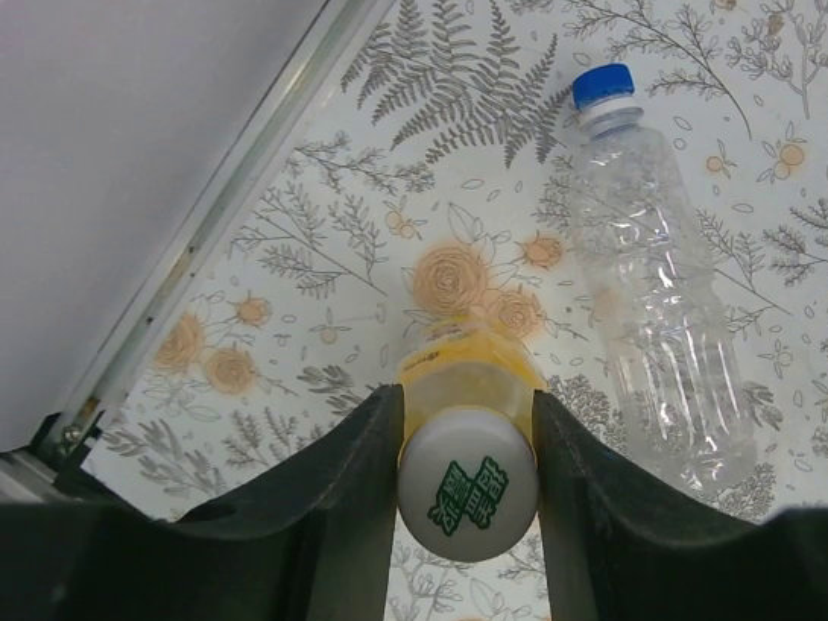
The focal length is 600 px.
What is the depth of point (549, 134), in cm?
33.5
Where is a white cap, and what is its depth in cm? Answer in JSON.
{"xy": [467, 471], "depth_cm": 12.0}
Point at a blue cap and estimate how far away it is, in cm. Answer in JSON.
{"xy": [605, 82], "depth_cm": 28.9}
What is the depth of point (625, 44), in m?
0.33
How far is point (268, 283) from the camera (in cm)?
35.0
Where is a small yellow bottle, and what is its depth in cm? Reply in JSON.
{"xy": [471, 378], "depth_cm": 15.2}
